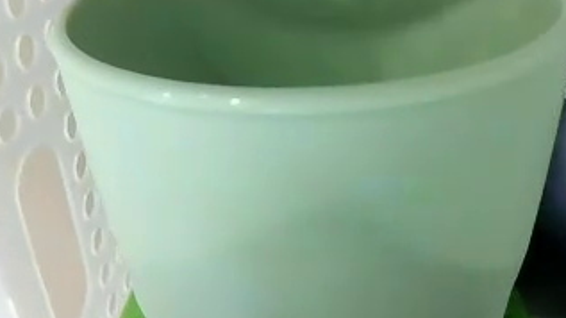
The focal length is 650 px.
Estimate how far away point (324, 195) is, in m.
0.07
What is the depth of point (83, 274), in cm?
23.4
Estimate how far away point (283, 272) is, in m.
0.08
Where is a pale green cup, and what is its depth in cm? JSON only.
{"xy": [318, 109], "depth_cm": 6.5}
